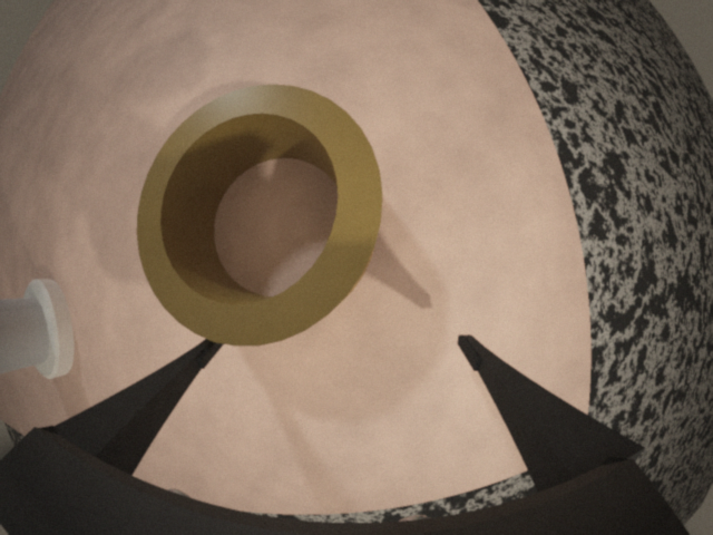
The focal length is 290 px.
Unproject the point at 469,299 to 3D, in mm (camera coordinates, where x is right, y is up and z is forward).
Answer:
(59, -17, 141)

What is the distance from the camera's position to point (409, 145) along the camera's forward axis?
14.5 cm

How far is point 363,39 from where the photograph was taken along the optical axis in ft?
0.489

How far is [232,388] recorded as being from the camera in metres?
0.143

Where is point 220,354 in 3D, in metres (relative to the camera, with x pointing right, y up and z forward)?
(-0.077, -0.050, 0.144)

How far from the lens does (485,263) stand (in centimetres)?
14.1

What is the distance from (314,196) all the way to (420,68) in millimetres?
108

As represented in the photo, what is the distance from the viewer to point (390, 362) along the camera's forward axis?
14.1 centimetres

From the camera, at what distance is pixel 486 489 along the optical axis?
916mm

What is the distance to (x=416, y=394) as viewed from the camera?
0.140 metres

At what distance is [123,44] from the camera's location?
161 millimetres

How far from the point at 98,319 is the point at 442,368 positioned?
0.238 meters

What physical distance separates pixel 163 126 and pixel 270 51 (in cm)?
9.1

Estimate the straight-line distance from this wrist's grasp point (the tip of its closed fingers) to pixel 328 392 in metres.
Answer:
0.040

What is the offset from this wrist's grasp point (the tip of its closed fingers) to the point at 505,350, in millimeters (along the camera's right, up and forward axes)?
(91, -13, 18)

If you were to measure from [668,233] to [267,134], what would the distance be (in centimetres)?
201.4

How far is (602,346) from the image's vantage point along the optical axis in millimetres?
922

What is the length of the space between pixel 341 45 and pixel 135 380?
0.268 m

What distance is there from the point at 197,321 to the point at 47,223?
0.252 metres

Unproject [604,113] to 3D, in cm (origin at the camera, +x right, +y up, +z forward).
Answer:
(133.6, 83.2, 96.0)

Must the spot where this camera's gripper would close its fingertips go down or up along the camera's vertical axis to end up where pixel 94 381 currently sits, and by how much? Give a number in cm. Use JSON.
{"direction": "down", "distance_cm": 5.9}
